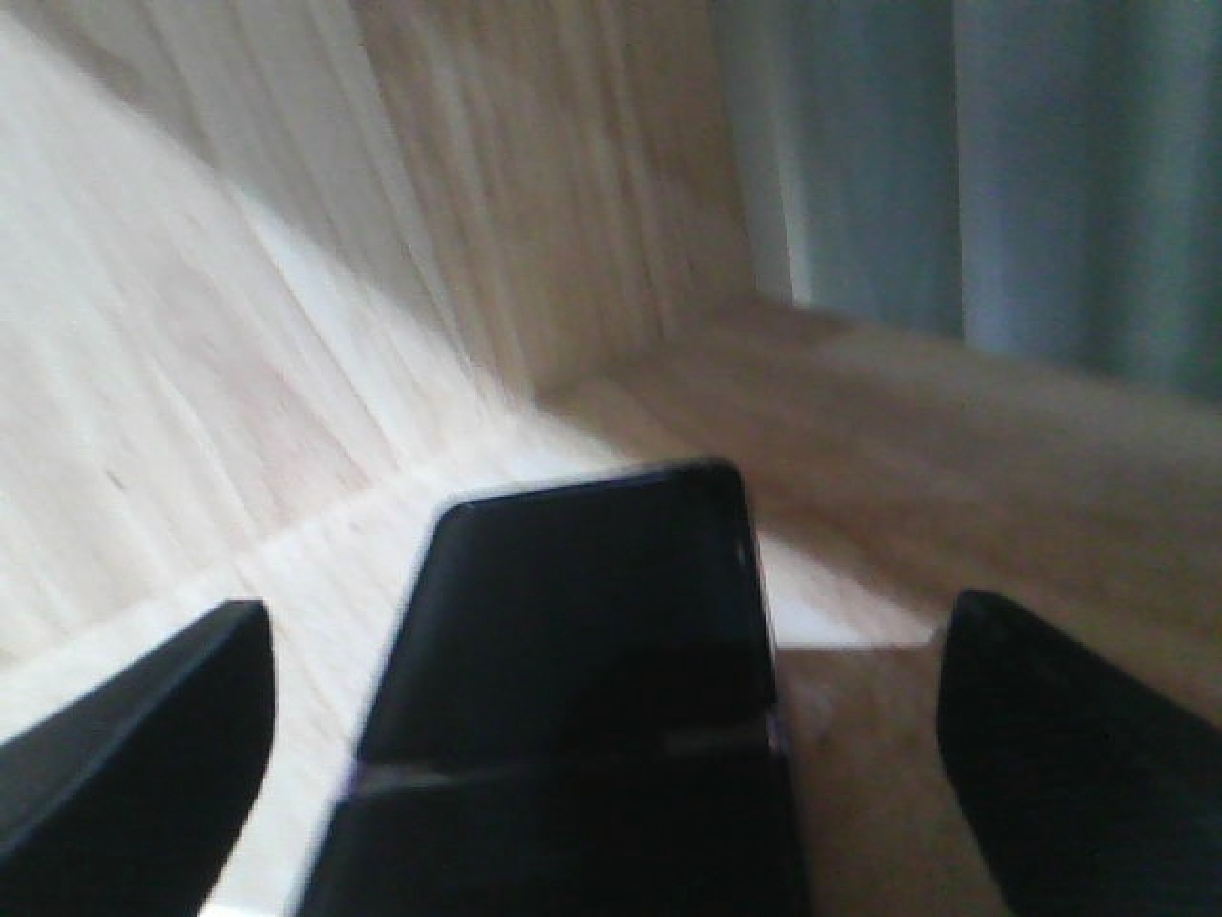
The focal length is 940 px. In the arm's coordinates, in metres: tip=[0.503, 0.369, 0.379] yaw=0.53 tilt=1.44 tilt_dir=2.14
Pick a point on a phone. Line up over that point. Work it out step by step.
Phone: at (575, 669)
Where the gripper would land: (636, 735)
Offset right in the picture ≈ -0.009 m
Offset up in the picture ≈ 0.014 m
Picture right, in the arm's axes = (cos(yaw), sin(yaw)) = (cos(0.53), sin(0.53)) = (0.863, 0.506)
Picture up, in the arm's axes = (-sin(yaw), cos(yaw)) = (-0.506, 0.863)
Move = offset right × picture right + offset up × picture up = -0.009 × (0.863, 0.506) + 0.014 × (-0.506, 0.863) = (-0.015, 0.008) m
Target = tip + move = (0.503, 0.369) + (-0.015, 0.008) = (0.488, 0.377) m
Distance to move = √((-0.015)² + 0.008²) = 0.017 m
Lined up to begin with (within 0.02 m)? 0.017 < 0.02, so yes
